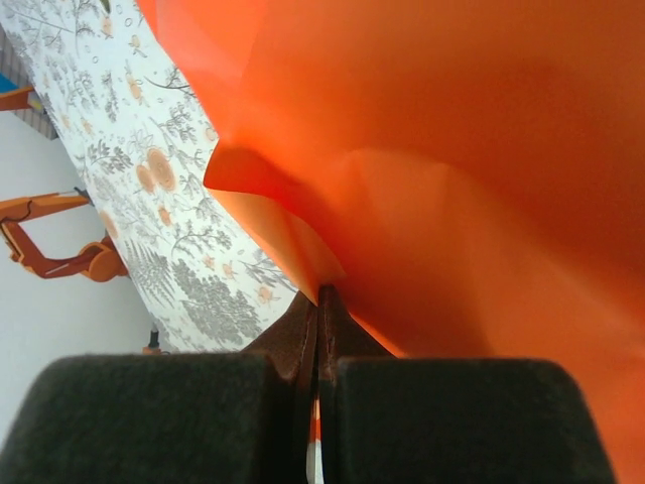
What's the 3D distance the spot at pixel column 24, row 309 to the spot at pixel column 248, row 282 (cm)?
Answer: 39.0 cm
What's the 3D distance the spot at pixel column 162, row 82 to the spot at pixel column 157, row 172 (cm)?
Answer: 9.4 cm
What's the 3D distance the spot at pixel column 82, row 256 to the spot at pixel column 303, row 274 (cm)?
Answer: 55.8 cm
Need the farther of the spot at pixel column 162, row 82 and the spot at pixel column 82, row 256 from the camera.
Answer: the spot at pixel column 82, row 256
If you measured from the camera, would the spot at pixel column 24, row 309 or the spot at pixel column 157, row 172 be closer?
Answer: the spot at pixel column 157, row 172
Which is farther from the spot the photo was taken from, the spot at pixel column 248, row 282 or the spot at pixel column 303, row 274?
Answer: the spot at pixel column 248, row 282
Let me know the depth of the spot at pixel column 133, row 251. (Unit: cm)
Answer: 49.4 cm
